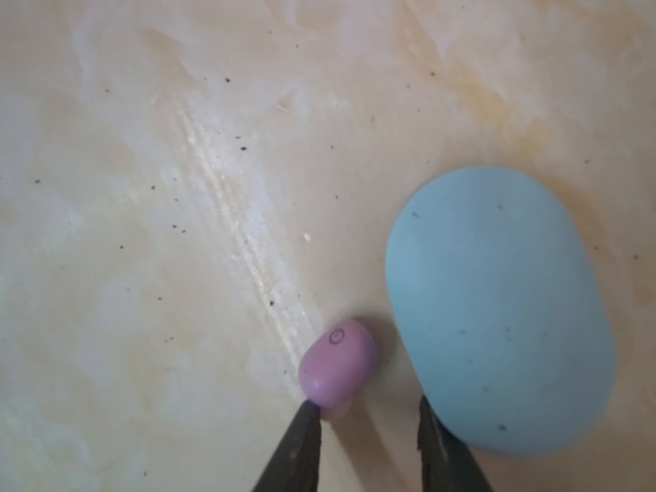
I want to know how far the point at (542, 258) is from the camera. The point at (542, 258) sits about 6.5 centimetres away.
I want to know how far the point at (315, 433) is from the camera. The point at (315, 433) sits about 9.5 centimetres away.
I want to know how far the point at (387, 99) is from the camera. The point at (387, 99) sits about 9.1 centimetres away.
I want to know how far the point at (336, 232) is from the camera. The point at (336, 232) sits about 9.9 centimetres away.
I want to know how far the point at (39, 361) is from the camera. The point at (39, 361) sits about 12.8 centimetres away.
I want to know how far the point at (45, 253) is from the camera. The point at (45, 253) sits about 12.1 centimetres away.
